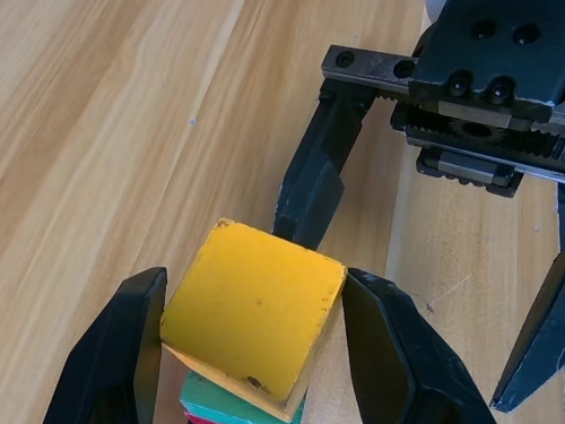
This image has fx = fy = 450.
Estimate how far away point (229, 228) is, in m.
0.129
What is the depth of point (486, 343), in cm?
23.5
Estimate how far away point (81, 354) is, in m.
0.087
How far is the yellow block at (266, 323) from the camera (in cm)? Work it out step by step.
True size: about 4.0 cm
Endpoints: (177, 288), (317, 343)
Size in the image = sqrt((317 - 177)^2 + (343 - 288)^2) = 150 px
Distance from the camera = focal length * true size / size in the image = 450 * 4.0 / 150 = 12.0 cm
